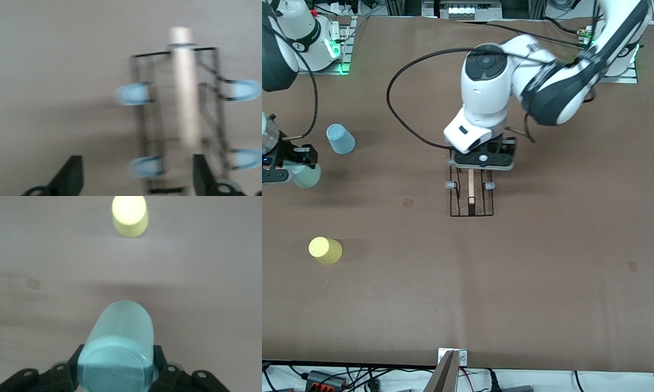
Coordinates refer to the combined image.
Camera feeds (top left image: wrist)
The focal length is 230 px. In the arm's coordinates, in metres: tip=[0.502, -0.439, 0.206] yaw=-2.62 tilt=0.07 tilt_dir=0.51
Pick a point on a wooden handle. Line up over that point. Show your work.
Wooden handle: at (182, 91)
Spot straight below the gripper: (155, 103)
Gap right in the image ≈ 0.036 m
Gap up in the image ≈ 0.038 m
Image right, in the arm's axes = (cos(yaw), sin(yaw)) = (cos(-2.62), sin(-2.62)) = (-0.867, -0.498)
Image up, in the arm's axes = (-sin(yaw), cos(yaw)) = (0.498, -0.867)
Move = gap right · image right + gap up · image up = 0.036 · (-0.867, -0.498) + 0.038 · (0.498, -0.867) = (-0.012, -0.051) m
Target = tip + move = (0.502, -0.439) + (-0.012, -0.051) = (0.490, -0.490) m
Length of the move = √((-0.012)² + (-0.051)²) = 0.052 m
Lined up already (within 0.02 m)? 0.052 ≥ 0.02, so no
